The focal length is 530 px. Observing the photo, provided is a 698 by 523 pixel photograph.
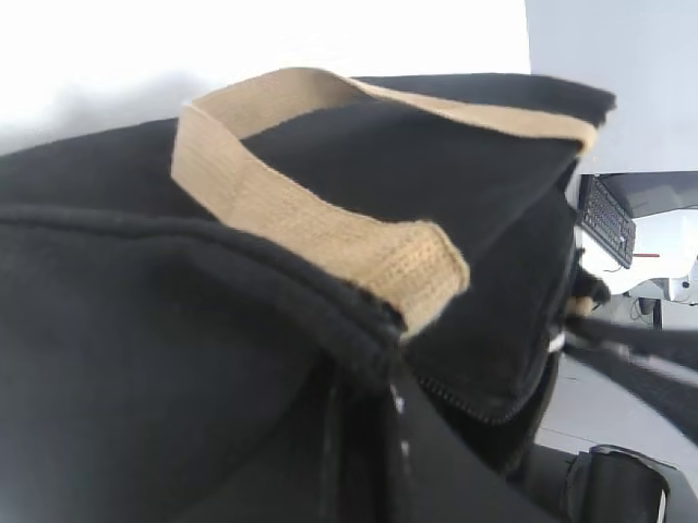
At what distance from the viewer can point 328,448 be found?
7.6cm

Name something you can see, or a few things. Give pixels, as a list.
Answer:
- dark keyboard [608,218]
- pale wall [622,77]

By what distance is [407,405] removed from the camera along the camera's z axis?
3.23 inches

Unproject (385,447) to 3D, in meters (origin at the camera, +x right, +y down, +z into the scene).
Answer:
(0.005, 0.029, 0.079)

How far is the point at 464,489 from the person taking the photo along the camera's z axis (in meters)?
0.07

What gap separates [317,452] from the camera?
3.00 inches

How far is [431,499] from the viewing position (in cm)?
6.6

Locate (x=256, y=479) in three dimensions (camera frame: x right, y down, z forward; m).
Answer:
(-0.012, 0.031, 0.070)

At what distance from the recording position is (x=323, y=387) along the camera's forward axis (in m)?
0.09

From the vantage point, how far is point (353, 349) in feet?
0.28

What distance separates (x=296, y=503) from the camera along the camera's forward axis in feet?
0.21
